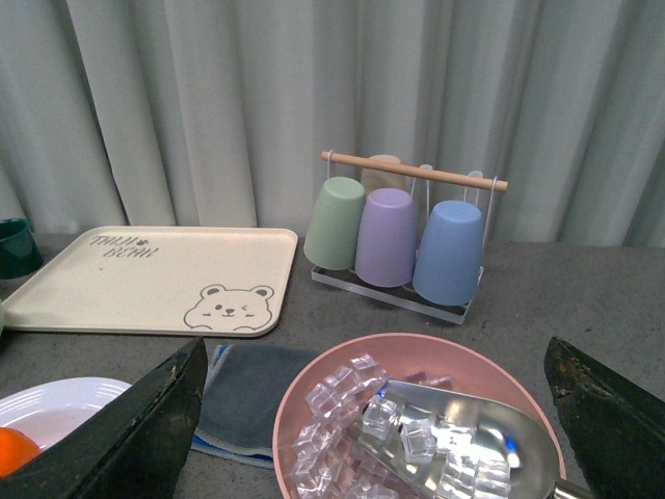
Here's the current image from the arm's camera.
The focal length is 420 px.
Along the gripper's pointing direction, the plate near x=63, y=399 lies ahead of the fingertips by 19.9 centimetres.
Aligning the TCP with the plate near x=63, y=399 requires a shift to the left.
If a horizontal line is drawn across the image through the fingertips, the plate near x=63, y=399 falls below it.
